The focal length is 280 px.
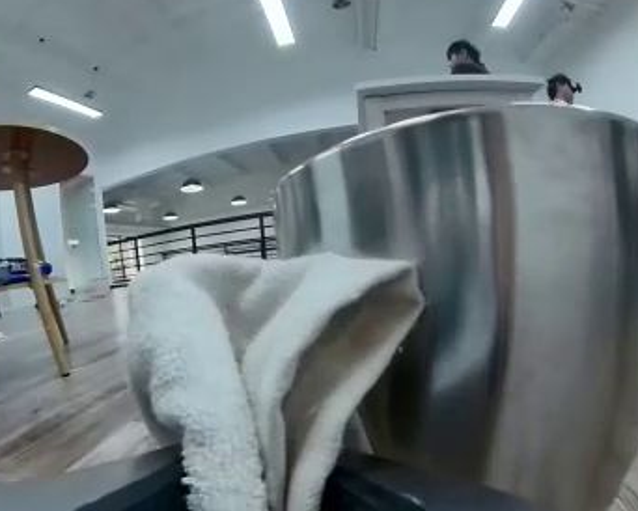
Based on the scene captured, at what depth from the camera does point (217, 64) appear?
4.158m

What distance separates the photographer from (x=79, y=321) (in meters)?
1.349

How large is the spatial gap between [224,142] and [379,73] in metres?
2.638

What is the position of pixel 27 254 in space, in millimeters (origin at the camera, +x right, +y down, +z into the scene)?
(-799, -40, 530)

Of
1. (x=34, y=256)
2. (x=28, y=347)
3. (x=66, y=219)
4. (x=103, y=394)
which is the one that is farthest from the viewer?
(x=66, y=219)

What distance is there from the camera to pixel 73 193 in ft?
14.060

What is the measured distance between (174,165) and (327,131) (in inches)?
103.78

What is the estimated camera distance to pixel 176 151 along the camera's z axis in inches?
175.98

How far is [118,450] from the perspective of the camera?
275mm

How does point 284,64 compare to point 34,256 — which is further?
point 284,64

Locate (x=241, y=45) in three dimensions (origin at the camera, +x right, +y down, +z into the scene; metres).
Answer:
(-1.011, -3.284, 3.857)

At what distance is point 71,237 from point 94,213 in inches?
30.57

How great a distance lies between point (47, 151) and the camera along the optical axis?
0.632 metres

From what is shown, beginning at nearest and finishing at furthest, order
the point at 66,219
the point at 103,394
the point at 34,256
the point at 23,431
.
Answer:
the point at 23,431 → the point at 103,394 → the point at 34,256 → the point at 66,219

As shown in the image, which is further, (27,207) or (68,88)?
(68,88)

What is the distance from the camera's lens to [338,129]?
429.3cm

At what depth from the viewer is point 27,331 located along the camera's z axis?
1.086 meters

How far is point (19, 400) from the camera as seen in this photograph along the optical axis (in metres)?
0.356

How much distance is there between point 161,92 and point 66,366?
5.410 metres

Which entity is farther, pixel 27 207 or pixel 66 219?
pixel 66 219

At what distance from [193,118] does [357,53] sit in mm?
2824

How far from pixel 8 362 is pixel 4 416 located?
0.545 metres

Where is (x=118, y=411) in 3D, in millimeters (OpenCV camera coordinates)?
(-366, 286, 384)
